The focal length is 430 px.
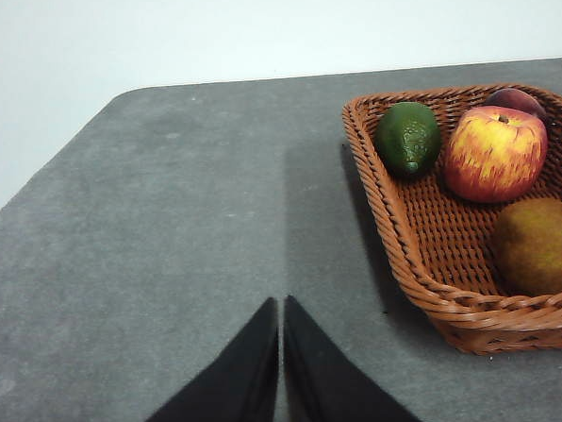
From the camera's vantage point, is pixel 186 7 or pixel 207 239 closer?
pixel 207 239

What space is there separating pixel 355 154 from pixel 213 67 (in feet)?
1.431

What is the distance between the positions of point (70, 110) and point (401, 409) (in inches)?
30.61

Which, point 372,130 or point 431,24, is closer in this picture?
point 372,130

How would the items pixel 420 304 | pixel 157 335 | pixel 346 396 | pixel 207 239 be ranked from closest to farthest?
pixel 346 396 < pixel 420 304 < pixel 157 335 < pixel 207 239

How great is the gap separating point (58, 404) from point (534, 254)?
27.0 cm

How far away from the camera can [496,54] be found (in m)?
0.691

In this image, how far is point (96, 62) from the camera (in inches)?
26.75

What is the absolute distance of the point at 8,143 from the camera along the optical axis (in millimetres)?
751

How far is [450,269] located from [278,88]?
45.7 centimetres

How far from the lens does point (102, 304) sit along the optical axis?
0.291 m

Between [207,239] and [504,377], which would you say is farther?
[207,239]

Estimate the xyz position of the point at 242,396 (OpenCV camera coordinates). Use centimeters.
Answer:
(-0.7, 3.2, 7.5)

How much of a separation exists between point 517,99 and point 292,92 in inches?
13.61

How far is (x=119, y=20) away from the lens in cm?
64.6

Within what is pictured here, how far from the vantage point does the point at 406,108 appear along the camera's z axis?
1.216ft

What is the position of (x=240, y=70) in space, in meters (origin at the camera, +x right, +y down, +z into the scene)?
(-0.065, -0.227, 0.690)

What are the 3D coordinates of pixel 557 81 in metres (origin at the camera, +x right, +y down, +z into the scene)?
(0.388, -0.182, 0.601)

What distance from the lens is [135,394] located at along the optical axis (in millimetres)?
232

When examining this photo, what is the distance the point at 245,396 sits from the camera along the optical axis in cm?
7.5

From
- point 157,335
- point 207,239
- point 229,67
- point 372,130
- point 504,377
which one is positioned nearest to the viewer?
point 504,377

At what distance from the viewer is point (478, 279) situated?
0.900ft

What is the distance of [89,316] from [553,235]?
0.284 metres
